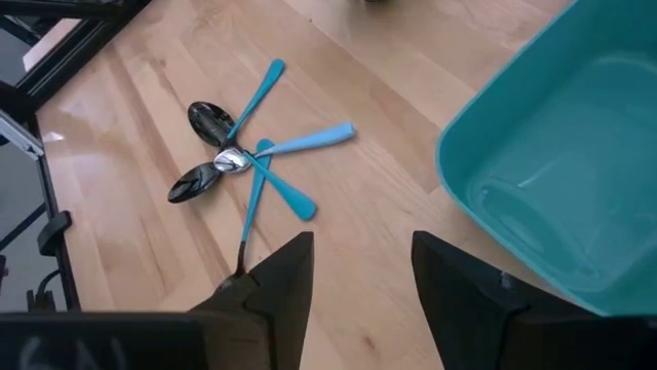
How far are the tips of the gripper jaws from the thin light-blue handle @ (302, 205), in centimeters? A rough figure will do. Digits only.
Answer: 21
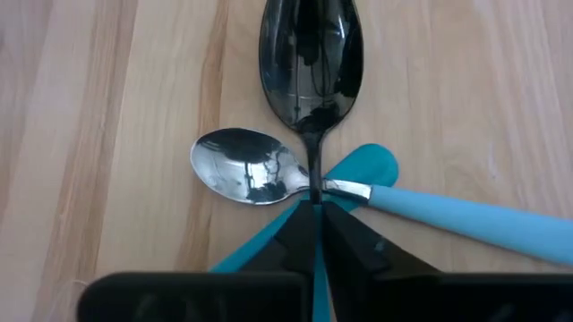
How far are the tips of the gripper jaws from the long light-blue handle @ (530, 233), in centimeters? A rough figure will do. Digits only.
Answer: 7
